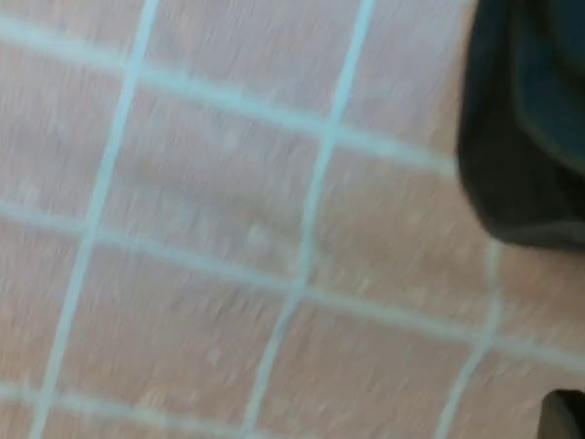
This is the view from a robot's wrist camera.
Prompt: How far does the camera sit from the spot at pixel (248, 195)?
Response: 8.1 inches

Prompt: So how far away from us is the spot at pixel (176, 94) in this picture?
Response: 7.9 inches

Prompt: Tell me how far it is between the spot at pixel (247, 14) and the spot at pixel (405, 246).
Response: 2.6 inches

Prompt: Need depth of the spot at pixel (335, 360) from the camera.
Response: 8.3 inches

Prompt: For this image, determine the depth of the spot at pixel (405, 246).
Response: 8.4 inches

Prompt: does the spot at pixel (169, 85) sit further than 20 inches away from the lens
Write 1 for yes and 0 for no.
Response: 0

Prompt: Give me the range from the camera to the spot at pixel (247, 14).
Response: 7.9 inches

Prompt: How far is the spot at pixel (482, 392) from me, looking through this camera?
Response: 8.6 inches

